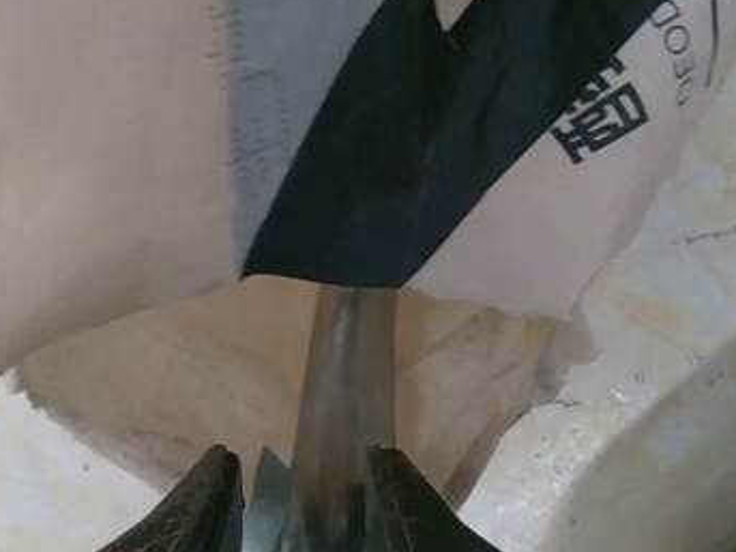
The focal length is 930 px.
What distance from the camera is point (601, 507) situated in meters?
0.252

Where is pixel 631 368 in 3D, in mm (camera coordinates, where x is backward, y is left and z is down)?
(-247, -70, 25)

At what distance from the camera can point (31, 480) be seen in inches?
10.17

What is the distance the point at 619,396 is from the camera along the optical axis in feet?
0.813

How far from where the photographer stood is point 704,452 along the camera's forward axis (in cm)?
24.9

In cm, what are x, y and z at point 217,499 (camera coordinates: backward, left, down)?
(-11.6, 1.9, 2.8)

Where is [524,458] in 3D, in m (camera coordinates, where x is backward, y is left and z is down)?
(-0.251, -0.042, 0.050)

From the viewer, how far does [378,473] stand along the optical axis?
0.421 feet

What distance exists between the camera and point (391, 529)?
0.106 metres

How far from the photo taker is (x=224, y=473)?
0.417 feet

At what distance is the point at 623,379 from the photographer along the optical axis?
0.811 feet

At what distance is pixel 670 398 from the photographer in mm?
247
